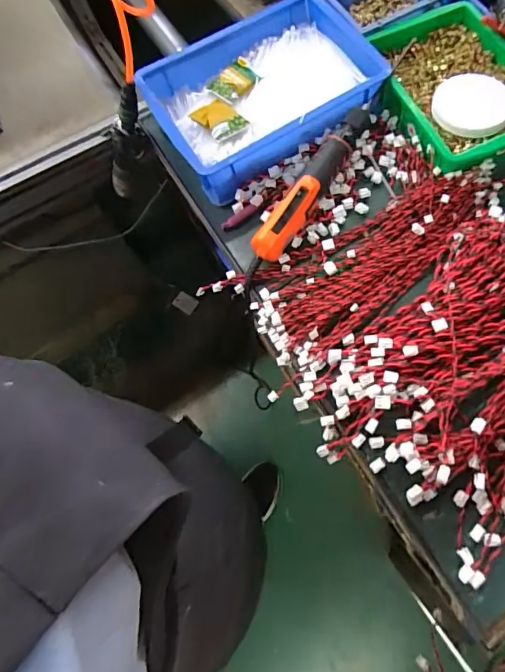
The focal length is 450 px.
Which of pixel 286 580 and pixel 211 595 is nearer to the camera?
pixel 211 595

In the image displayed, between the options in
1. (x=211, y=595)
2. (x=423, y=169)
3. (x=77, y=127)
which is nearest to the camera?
(x=211, y=595)

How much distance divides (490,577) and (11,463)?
444 millimetres

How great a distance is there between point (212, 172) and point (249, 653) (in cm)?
117.2

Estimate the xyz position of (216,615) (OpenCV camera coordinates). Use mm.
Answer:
(-27, 243, 447)

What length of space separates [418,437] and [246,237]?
0.321 meters

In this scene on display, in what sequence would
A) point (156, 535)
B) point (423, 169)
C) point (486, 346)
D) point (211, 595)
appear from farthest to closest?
1. point (423, 169)
2. point (486, 346)
3. point (211, 595)
4. point (156, 535)

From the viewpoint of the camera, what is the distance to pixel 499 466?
1.511 feet

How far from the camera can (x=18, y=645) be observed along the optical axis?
0.575ft

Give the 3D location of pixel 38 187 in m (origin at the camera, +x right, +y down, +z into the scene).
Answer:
(-0.325, -0.236, 0.710)

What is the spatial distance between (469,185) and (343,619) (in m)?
1.127

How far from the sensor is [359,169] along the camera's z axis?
582 millimetres

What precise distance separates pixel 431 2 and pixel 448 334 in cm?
50.0

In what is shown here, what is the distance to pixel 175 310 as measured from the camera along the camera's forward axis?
4.592 ft

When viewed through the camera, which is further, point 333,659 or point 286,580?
point 286,580

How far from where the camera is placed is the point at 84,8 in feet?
3.279

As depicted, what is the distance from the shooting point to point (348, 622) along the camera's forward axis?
1.215m

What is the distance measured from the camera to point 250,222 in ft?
1.944

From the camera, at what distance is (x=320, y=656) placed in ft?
3.876

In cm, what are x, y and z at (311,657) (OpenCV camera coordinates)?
(15.2, 74.9, 118.4)

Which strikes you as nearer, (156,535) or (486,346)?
(156,535)

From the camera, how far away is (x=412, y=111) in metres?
0.528

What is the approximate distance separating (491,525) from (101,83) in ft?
2.689
